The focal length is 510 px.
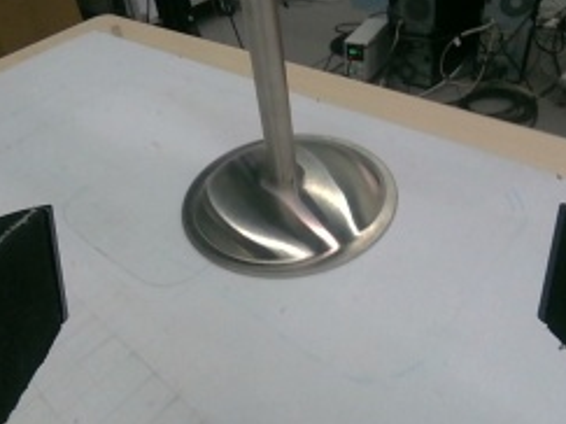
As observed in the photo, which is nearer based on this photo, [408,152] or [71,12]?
[408,152]

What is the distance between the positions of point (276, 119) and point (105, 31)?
1.701 ft

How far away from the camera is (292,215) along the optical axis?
1.064 feet

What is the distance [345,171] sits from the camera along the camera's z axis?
0.352 m

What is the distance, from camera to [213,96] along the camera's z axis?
0.478 metres

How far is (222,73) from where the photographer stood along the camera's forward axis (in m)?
0.514

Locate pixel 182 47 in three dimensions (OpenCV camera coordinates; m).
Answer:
(-0.118, -0.193, 0.585)

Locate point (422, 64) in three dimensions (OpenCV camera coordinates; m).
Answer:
(0.444, -0.475, 1.651)

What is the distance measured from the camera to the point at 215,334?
0.271m

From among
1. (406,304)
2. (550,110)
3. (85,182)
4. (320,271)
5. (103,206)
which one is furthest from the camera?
(550,110)

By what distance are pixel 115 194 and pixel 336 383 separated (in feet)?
0.738

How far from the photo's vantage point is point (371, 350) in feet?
0.836

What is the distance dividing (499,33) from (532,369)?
5.063 feet

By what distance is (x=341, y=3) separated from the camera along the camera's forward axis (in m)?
2.422

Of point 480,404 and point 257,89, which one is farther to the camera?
point 257,89

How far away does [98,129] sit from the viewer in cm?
46.0

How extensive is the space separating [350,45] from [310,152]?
1.410m

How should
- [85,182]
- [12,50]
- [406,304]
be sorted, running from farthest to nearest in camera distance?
[12,50], [85,182], [406,304]

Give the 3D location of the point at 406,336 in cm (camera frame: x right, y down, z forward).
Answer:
(6.1, 6.2, 25.9)

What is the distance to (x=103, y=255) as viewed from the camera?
12.94 inches

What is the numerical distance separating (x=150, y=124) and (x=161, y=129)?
0.052 feet

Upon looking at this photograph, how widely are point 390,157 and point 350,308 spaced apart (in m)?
0.139

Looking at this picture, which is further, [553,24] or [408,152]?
[553,24]
